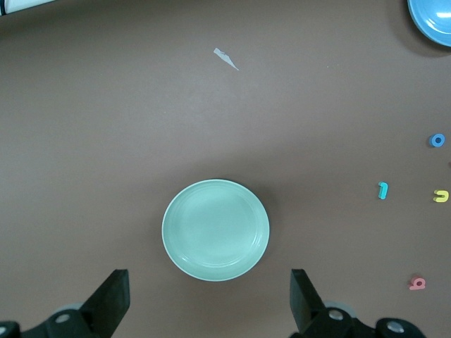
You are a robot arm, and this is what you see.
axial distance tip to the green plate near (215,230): 14.0 inches.
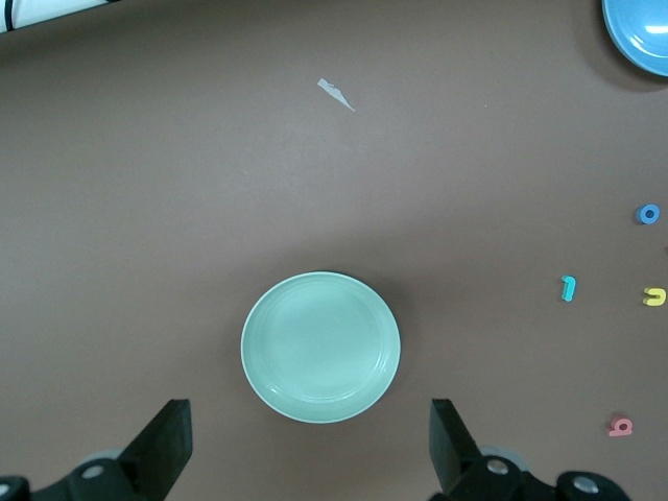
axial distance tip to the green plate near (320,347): 13.9 inches.
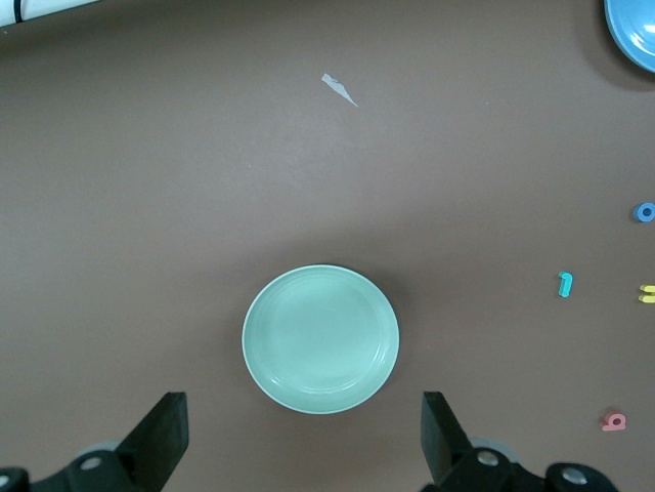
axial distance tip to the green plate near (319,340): 13.9 inches.
